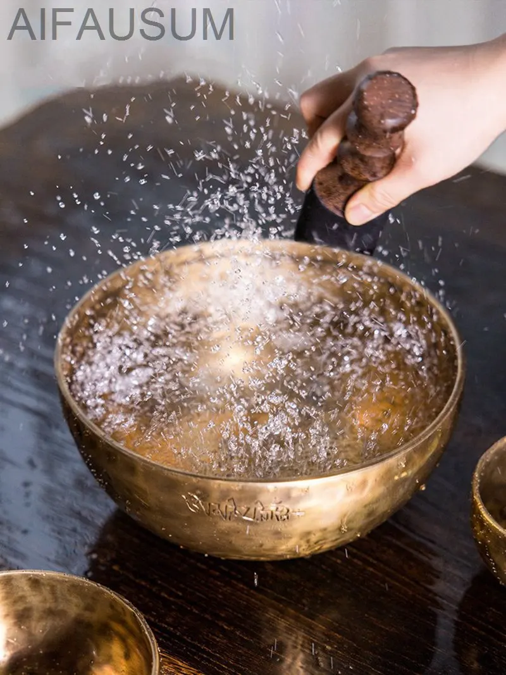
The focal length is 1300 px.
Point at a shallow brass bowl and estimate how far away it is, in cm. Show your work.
Position in the image: (261, 500)
Endpoints: (79, 446), (450, 433)
Span in pixels = √((450 - 79)² + (446 - 433)²) = 371 px
Actual span ≈ 18.4 cm
Depth = focal length × actual span / span in pixels = 1300 × 18.4 / 371 = 64.5 cm
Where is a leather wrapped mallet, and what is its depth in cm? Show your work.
Position in the image: (360, 163)
Endpoints: (324, 244), (398, 73)
Span in pixels = √((398 - 324)² + (244 - 73)²) = 186 px
Actual span ≈ 9.9 cm
Depth = focal length × actual span / span in pixels = 1300 × 9.9 / 186 = 69.2 cm
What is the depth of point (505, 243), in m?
0.92
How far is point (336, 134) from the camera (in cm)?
72.5
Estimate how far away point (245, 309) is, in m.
0.85
